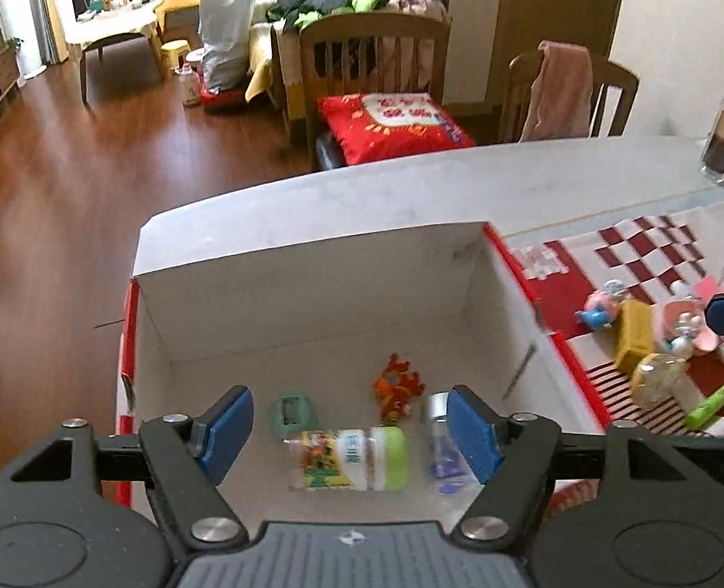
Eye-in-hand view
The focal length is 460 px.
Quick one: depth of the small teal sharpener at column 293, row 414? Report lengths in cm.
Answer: 33.1 cm.
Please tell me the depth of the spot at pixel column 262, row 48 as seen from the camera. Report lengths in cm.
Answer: 185.1 cm.
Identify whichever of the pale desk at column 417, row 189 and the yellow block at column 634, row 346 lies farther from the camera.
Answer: The pale desk.
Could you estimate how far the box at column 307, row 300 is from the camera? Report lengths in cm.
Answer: 36.1 cm.
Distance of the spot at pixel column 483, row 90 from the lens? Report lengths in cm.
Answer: 225.8 cm.
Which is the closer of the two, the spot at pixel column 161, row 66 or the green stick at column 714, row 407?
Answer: The green stick at column 714, row 407.
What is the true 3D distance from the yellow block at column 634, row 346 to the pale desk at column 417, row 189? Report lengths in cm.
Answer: 31.9 cm.
